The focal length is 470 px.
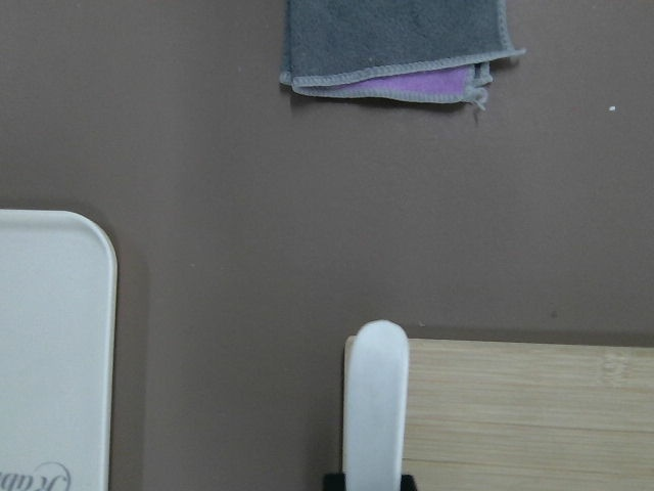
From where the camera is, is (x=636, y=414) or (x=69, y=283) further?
(x=69, y=283)

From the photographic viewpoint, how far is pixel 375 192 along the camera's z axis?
0.286 m

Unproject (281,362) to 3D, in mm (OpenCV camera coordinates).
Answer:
(-28, 72, 287)

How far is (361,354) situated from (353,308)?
138 millimetres

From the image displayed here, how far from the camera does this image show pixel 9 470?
299 millimetres

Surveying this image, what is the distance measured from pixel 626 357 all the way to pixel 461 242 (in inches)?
4.11

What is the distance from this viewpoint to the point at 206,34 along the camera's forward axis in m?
0.299

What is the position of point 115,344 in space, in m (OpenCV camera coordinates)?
(-0.133, 0.063, 0.298)

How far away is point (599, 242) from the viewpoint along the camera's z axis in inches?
10.67

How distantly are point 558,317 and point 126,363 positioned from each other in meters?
0.263

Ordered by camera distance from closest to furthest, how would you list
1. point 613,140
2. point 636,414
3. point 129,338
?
point 636,414
point 613,140
point 129,338

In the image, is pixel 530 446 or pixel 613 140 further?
pixel 613 140

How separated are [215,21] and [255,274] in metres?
0.162

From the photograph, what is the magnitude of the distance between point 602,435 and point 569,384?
0.031 m

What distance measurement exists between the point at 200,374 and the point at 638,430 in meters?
0.247

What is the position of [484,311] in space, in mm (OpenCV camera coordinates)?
(92, 40, 276)

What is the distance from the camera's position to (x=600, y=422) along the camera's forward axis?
24.9 cm

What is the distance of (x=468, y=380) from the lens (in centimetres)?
25.6

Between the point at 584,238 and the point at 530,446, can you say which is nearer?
the point at 530,446

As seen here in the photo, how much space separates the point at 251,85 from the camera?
11.65 inches

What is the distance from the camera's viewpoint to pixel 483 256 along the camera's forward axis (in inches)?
10.93

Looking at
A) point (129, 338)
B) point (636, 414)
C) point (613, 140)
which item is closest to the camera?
point (636, 414)

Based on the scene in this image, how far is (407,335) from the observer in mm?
280
